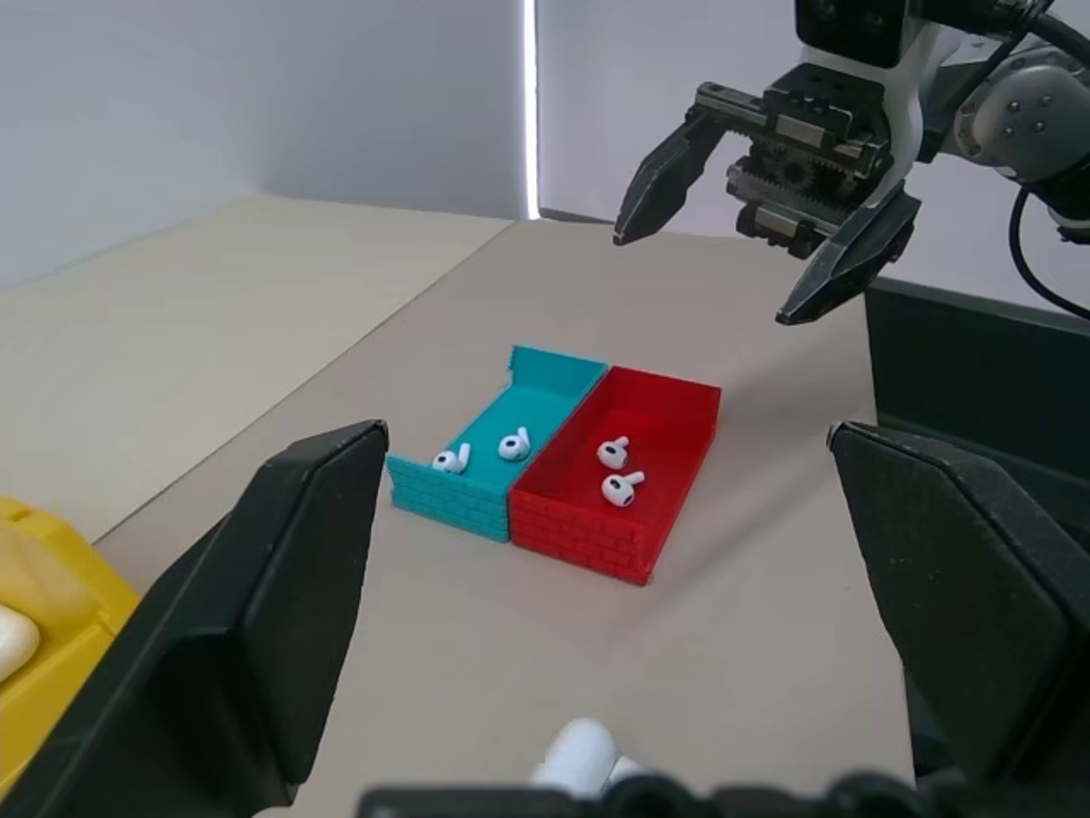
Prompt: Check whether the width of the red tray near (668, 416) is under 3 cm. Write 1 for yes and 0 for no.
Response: 0

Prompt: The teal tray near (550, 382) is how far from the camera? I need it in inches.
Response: 17.8 in

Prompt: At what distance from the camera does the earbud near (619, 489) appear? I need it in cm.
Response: 34.7 cm

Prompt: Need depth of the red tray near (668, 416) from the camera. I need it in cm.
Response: 42.1 cm

